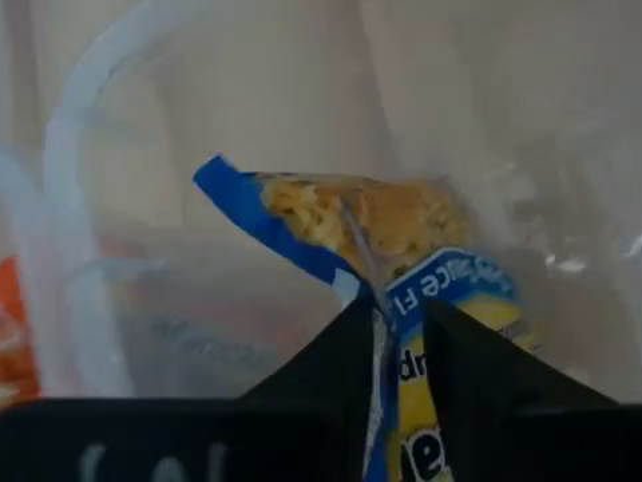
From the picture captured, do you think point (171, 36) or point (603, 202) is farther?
point (171, 36)

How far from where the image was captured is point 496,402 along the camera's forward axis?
0.061 meters

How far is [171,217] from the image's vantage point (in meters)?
0.288

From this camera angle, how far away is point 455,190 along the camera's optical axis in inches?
8.60

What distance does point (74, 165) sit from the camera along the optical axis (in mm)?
328

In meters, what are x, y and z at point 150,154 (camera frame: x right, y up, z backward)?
(-0.112, 0.057, -0.300)

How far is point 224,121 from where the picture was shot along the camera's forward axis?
28.0 centimetres

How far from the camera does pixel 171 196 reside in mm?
290

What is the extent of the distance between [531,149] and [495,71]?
0.046 meters

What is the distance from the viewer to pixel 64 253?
1.057 ft

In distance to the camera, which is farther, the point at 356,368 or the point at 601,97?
the point at 601,97

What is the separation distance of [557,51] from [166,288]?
0.259 meters

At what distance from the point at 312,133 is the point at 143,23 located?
15.9 cm

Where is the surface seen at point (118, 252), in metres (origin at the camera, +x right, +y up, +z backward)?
(-0.134, -0.008, -0.303)

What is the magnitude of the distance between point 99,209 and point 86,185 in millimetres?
23

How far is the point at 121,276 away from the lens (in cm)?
29.8

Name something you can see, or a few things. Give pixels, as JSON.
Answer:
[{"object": "blue-and-yellow noodle packet", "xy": [363, 228]}]

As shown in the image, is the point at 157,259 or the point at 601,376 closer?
the point at 601,376
